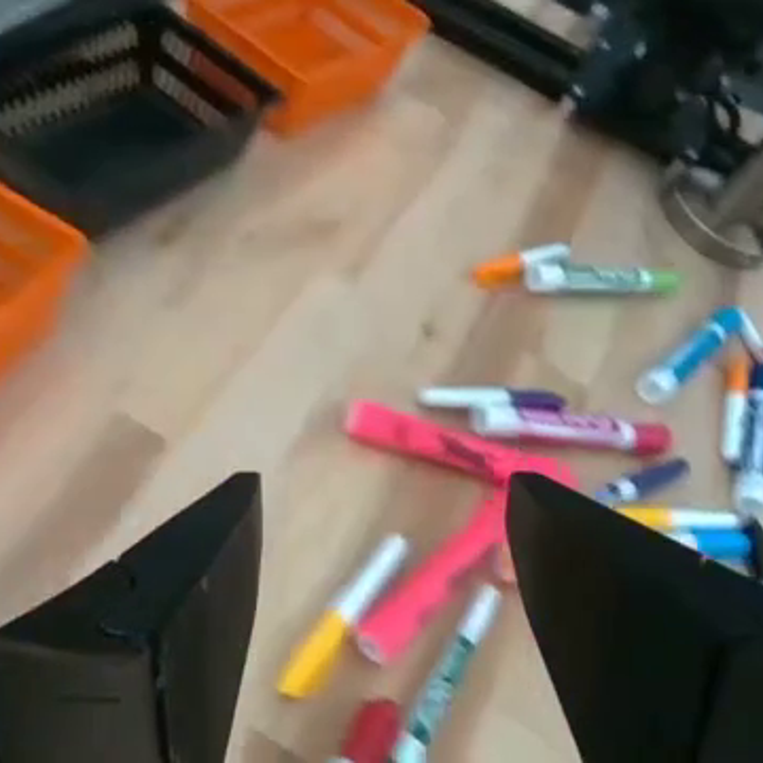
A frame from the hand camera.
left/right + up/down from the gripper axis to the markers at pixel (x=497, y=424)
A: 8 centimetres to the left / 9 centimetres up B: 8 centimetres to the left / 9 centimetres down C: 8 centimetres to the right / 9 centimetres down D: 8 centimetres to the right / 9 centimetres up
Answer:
C
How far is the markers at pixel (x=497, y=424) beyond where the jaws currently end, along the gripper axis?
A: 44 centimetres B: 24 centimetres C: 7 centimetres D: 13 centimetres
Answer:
B
